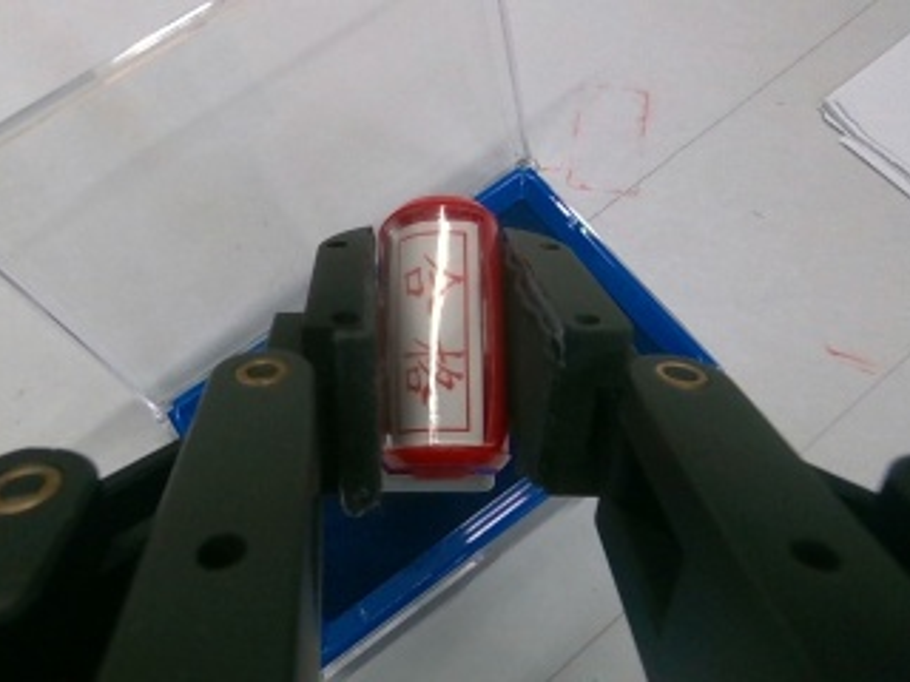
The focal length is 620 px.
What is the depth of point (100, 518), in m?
0.066
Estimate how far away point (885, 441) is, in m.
0.173
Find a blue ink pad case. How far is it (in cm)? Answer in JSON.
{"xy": [649, 308], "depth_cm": 17.3}
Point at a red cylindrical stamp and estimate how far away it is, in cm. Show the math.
Pixel: (442, 342)
Edges: (437, 197), (445, 481)
Apparent span = √((445 - 437)² + (481 - 197)²) = 284 px
Real span ≈ 4.9 cm
Depth = focal length × real span / apparent span = 620 × 4.9 / 284 = 10.7 cm
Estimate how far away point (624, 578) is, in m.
0.079
